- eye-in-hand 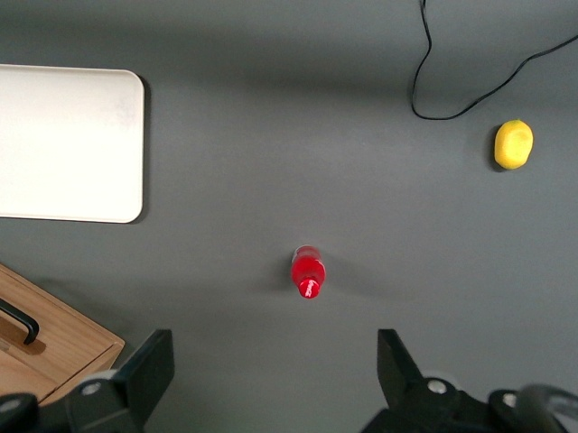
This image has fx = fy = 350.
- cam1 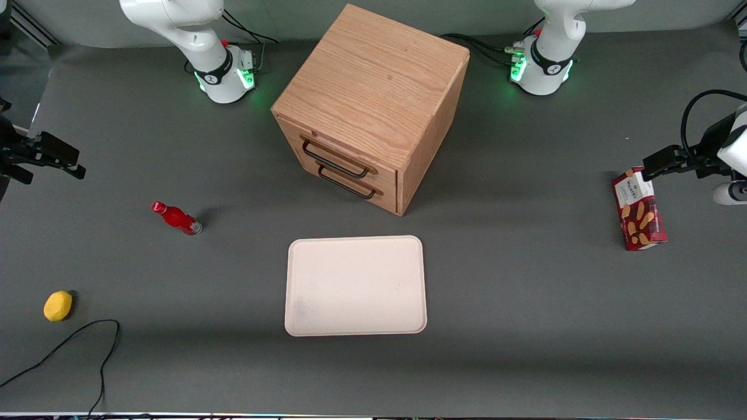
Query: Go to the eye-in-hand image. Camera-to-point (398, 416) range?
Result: 81mm.
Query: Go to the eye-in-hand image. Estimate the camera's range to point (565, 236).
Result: 630mm.
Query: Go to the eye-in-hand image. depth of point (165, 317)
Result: 648mm.
